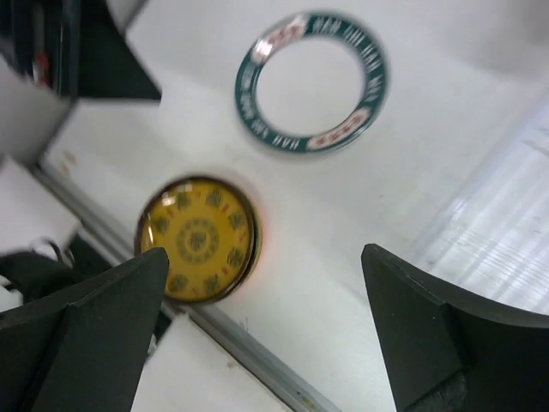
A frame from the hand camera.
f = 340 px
Question: Tell me whether pixel column 485, row 384 is closer to the camera than pixel column 196, row 382.
Options: Yes | No
Answer: Yes

Question: Less than 9 inches from the camera: is that where pixel column 102, row 348 is?
Options: No | Yes
Answer: Yes

Question: Pixel column 91, row 287 vs pixel column 364, row 130, which is nearer the lens?
Options: pixel column 364, row 130 | pixel column 91, row 287
Answer: pixel column 91, row 287

Question: Need depth of pixel column 475, row 221 from the camera.
Options: 28 inches | 14 inches | 123 inches | 59 inches
Answer: 14 inches

Question: Depth to pixel column 17, row 140, please.
Options: 10 inches | 22 inches
Answer: 22 inches

Question: Give an estimate of the distance between pixel column 91, row 287 and pixel column 475, row 221.
Options: 14 inches | 6 inches
Answer: 14 inches

Question: How far off is pixel column 485, row 384 from pixel column 364, row 130?
Options: 7 inches | 14 inches | 1 inch | 3 inches
Answer: 14 inches

Question: What distance is there between pixel column 17, row 140 and pixel column 196, row 382?
Options: 19 inches | 41 inches
Answer: 19 inches

